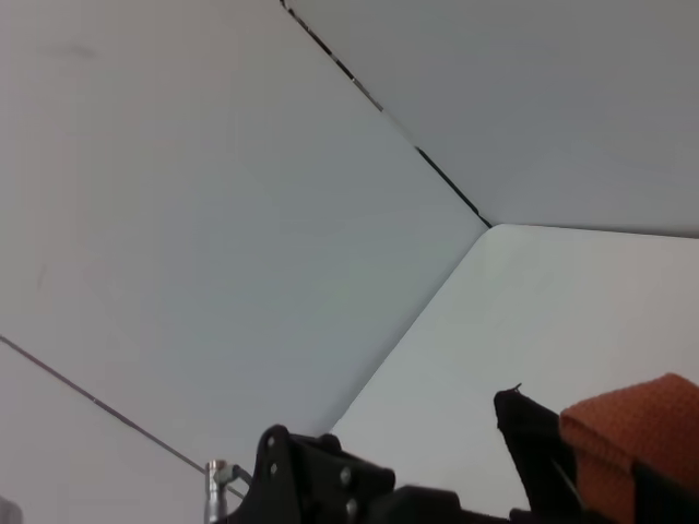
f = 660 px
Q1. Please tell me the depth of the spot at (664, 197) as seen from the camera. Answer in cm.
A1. 50.6 cm

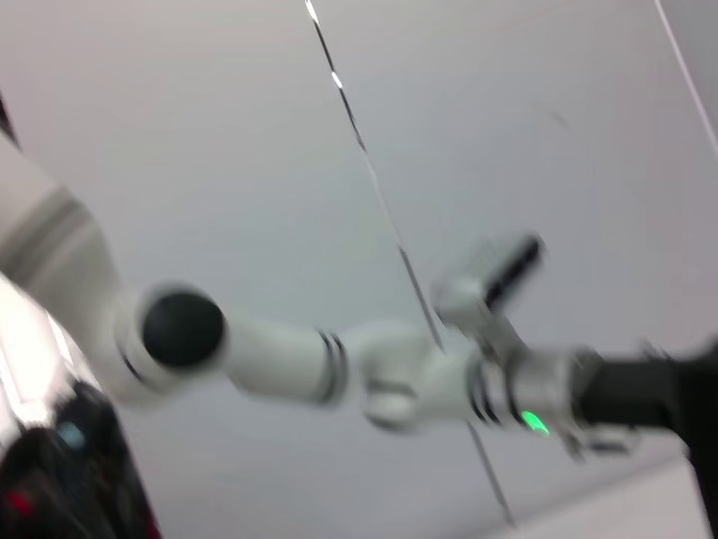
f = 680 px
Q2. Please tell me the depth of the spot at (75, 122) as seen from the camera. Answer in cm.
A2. 85.5 cm

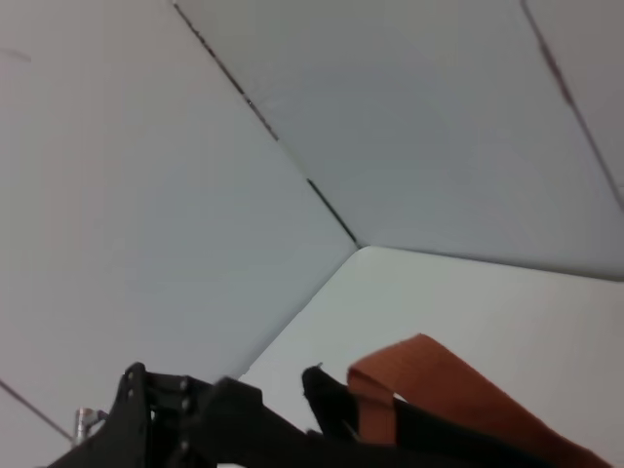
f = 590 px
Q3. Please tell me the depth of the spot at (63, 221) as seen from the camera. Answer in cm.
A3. 64.2 cm

